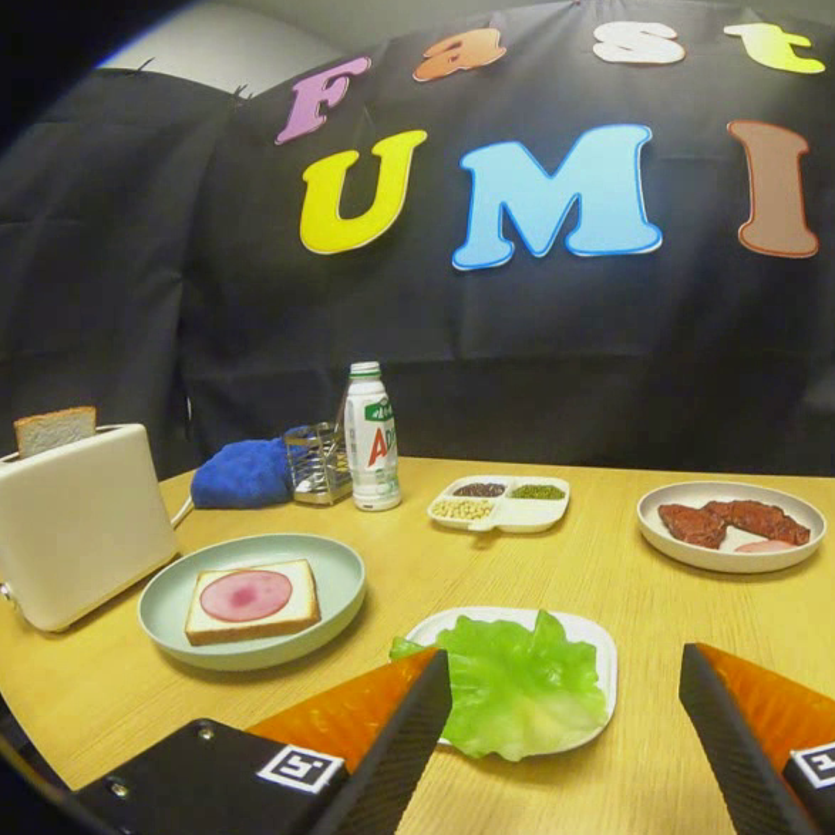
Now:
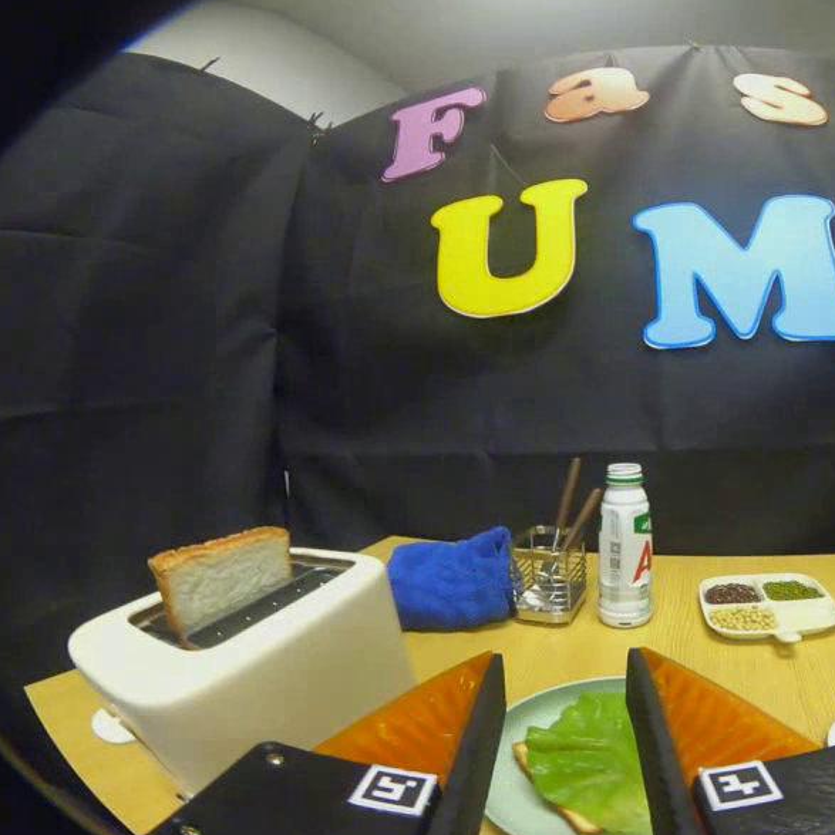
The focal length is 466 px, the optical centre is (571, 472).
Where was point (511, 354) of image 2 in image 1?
[349, 284]
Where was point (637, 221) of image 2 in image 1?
[464, 161]
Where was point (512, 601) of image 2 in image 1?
[290, 483]
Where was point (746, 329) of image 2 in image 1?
[540, 247]
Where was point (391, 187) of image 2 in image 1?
[281, 148]
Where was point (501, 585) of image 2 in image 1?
[280, 469]
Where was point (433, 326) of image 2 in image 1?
[294, 264]
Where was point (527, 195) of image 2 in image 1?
[377, 147]
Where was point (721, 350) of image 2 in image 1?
[518, 269]
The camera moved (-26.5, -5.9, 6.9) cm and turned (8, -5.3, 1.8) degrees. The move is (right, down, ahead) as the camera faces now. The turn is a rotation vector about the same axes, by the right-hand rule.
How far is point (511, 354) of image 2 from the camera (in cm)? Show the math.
Match in image 1: (349, 284)
Lens distortion: too large to triangulate
Estimated depth ≈ 77.0 cm
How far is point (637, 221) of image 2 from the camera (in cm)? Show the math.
Match in image 1: (464, 161)
Lens distortion: too large to triangulate
Estimated depth ≈ 67.9 cm
